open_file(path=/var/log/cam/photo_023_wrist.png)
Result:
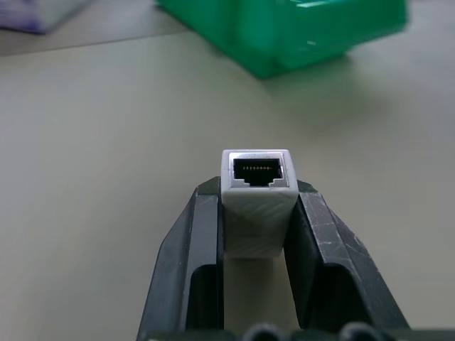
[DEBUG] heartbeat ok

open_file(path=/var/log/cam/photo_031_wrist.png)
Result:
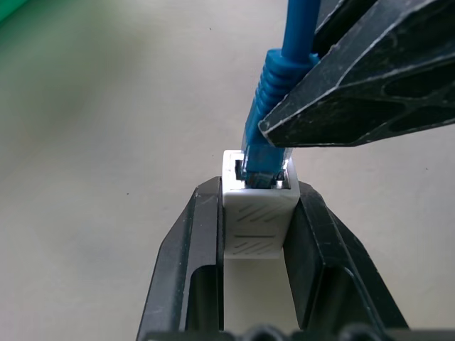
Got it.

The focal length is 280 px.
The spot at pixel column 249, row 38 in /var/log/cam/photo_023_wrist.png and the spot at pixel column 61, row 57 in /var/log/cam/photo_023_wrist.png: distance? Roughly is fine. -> 12 centimetres.
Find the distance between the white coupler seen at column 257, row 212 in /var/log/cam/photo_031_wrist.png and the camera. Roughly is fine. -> 8 centimetres.
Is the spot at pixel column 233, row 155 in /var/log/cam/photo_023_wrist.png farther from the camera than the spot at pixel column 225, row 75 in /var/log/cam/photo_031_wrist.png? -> No.
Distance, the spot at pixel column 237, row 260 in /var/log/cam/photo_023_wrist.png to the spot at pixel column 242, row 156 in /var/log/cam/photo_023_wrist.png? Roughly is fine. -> 4 centimetres.
